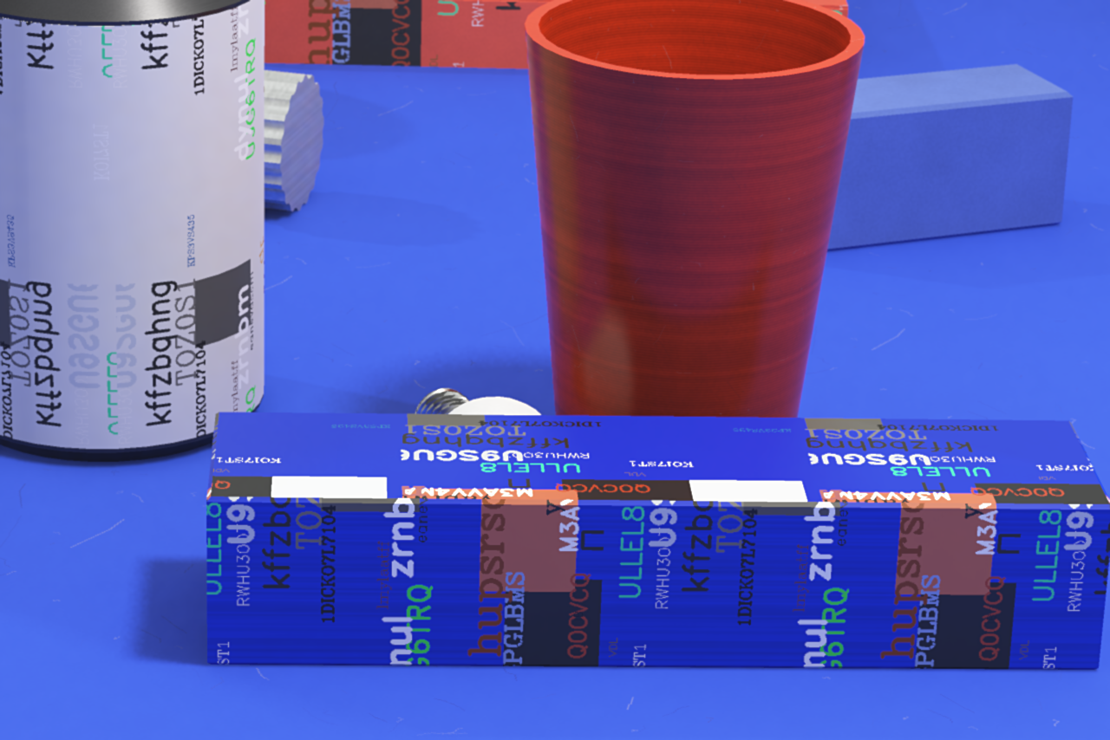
### Point (360, 678) — depth?
69.7 centimetres.

### ok so the box at pixel (653, 542) and the block at pixel (951, 157), which one is further away from the camera in this shot
The block.

### How far does the cup at pixel (686, 197) lie from the point of view of this shot?
73.8 centimetres.

